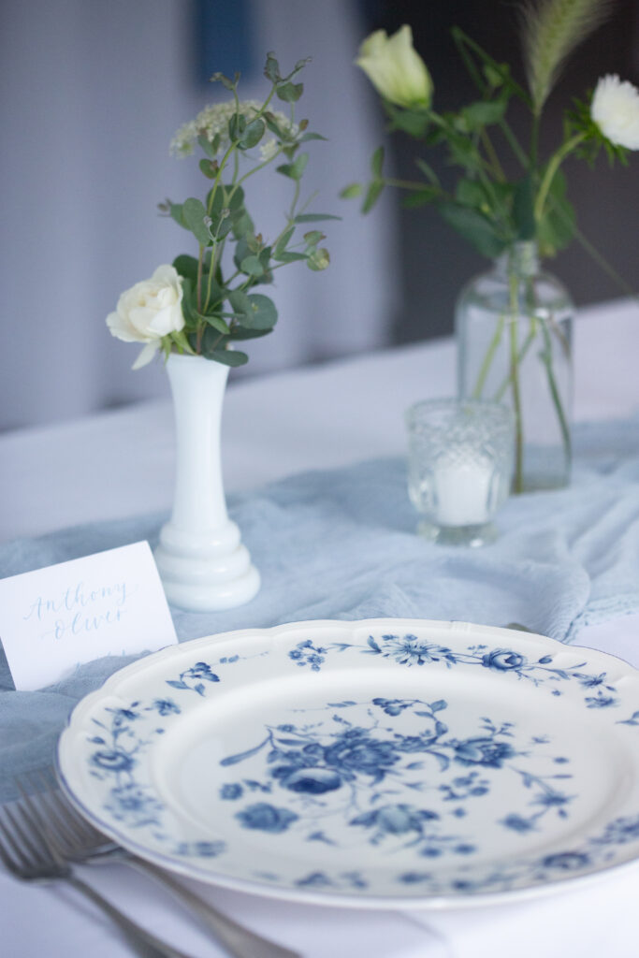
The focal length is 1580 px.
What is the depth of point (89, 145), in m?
1.453
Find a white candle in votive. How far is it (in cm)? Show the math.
Pixel: (462, 491)
Edge pixels: (456, 525), (467, 461)
Size in pixels = sqrt((467 - 456)^2 + (525 - 461)^2) = 65 px
Physical size: about 4.1 cm
Depth = focal length * physical size / size in pixels = 1580 * 4.1 / 65 = 99.7 cm
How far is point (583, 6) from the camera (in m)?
0.997
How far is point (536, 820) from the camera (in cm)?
71.1
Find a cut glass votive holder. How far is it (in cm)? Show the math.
Pixel: (460, 467)
Edge pixels: (457, 544), (460, 399)
Size in pixels = sqrt((460 - 457)^2 + (544 - 399)^2) = 145 px
Physical size: about 9.1 cm
Depth = focal length * physical size / size in pixels = 1580 * 9.1 / 145 = 99.2 cm
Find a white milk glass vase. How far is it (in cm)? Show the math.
Pixel: (201, 500)
Edge pixels: (192, 357), (209, 610)
Size in pixels = sqrt((209 - 192)^2 + (610 - 357)^2) = 254 px
Physical size: about 14.9 cm
Depth = focal length * physical size / size in pixels = 1580 * 14.9 / 254 = 92.7 cm
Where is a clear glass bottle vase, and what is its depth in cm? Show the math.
Pixel: (520, 359)
Edge pixels: (503, 254), (545, 487)
Size in pixels = sqrt((545 - 503)^2 + (487 - 254)^2) = 237 px
Physical size: about 16.4 cm
Depth = focal length * physical size / size in pixels = 1580 * 16.4 / 237 = 109.3 cm
